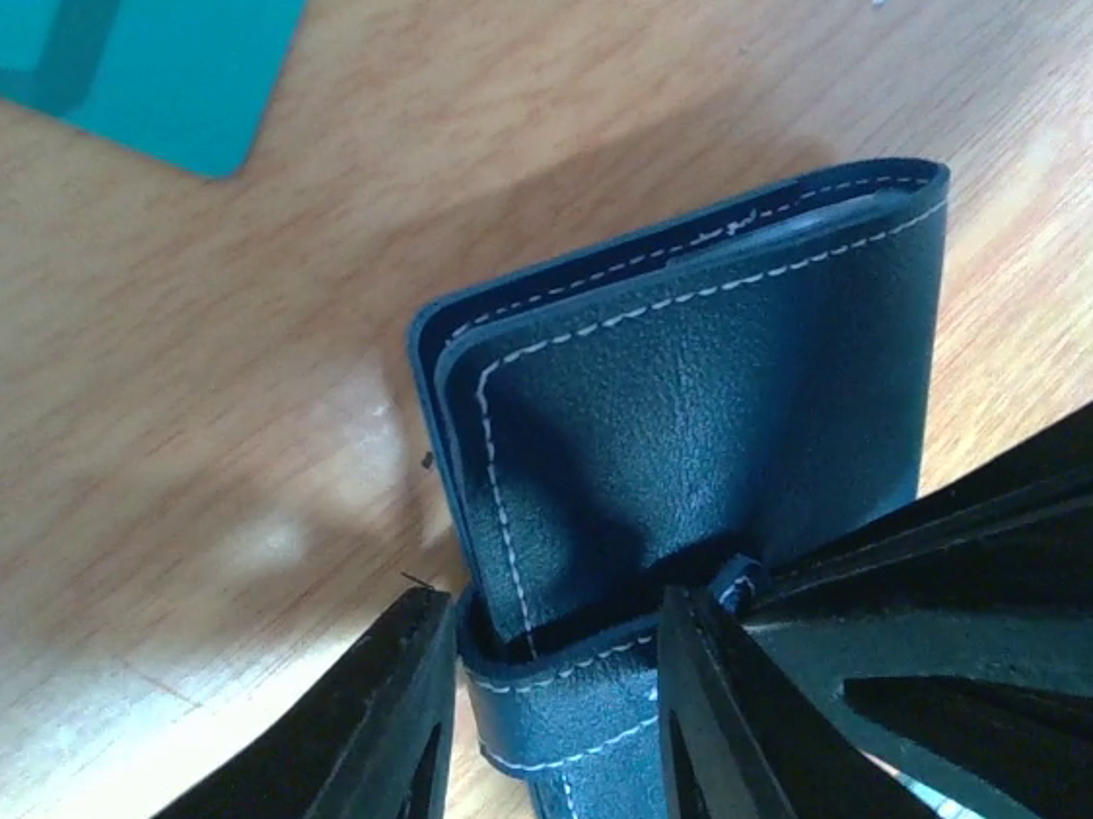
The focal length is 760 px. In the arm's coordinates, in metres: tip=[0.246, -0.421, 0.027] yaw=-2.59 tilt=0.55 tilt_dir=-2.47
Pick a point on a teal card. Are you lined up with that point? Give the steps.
Teal card: pixel (137, 20)
Spot straight below the gripper: (556, 628)
Error right in the image ≈ -0.033 m
Error up in the image ≈ 0.070 m
Image right, in the arm's axes = (cos(yaw), sin(yaw)) = (cos(-2.59), sin(-2.59)) = (-0.852, -0.524)
Image up, in the arm's axes = (-sin(yaw), cos(yaw)) = (0.524, -0.852)
Move = error right · image right + error up · image up = -0.033 · (-0.852, -0.524) + 0.070 · (0.524, -0.852) = (0.065, -0.042) m
New position = tip + move = (0.246, -0.421) + (0.065, -0.042) = (0.311, -0.463) m
Length of the move = √(0.065² + (-0.042)²) = 0.077 m
Lined up (within 0.02 m)? 0.077 ≥ 0.02, so no
